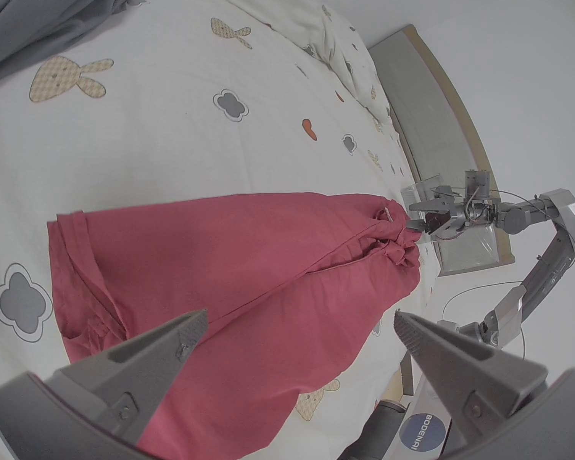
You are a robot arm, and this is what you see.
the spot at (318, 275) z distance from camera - 217 mm.
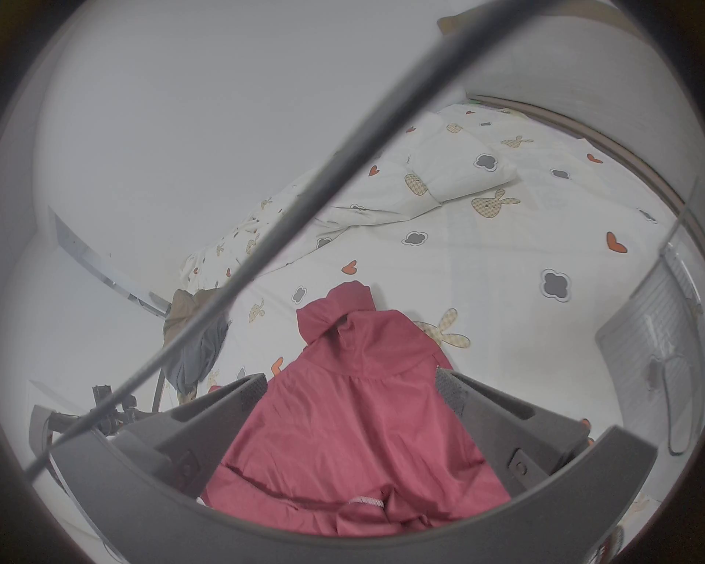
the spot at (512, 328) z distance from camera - 181 mm.
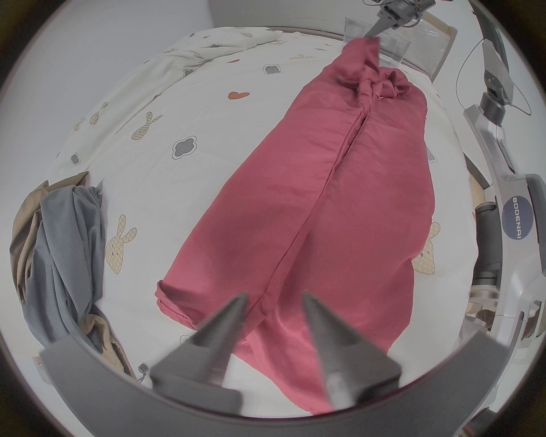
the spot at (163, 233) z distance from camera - 152 mm.
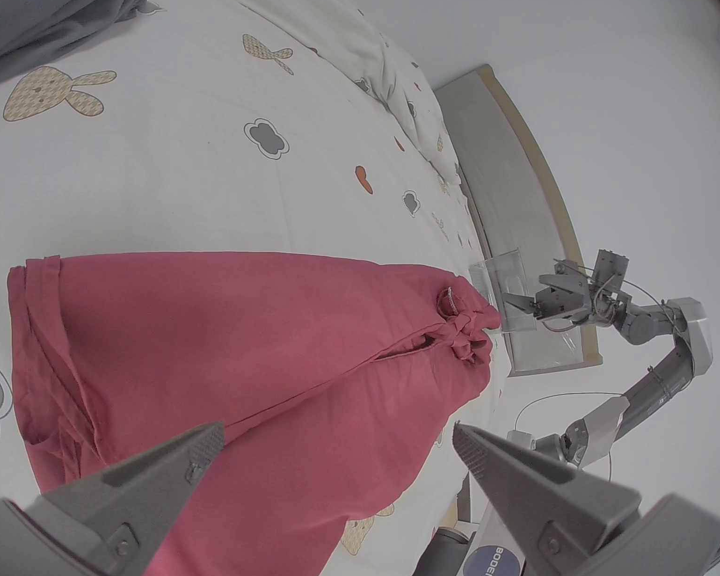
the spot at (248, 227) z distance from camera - 159 mm.
